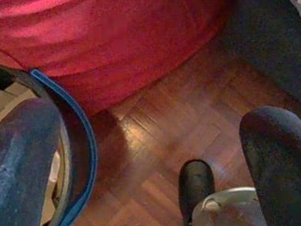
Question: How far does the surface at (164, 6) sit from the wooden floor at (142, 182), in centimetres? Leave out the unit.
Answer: 35.7

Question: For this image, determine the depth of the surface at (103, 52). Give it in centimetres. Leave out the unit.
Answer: 44.0

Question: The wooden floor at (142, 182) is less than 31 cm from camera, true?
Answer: no

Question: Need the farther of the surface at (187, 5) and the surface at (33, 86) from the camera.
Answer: surface at (187, 5)

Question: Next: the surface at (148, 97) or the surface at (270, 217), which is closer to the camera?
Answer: surface at (270, 217)

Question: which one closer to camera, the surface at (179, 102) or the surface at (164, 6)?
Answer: surface at (164, 6)

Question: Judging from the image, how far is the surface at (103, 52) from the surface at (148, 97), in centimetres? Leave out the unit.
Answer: 24.5

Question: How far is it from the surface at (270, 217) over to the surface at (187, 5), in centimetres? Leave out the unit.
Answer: 47.3

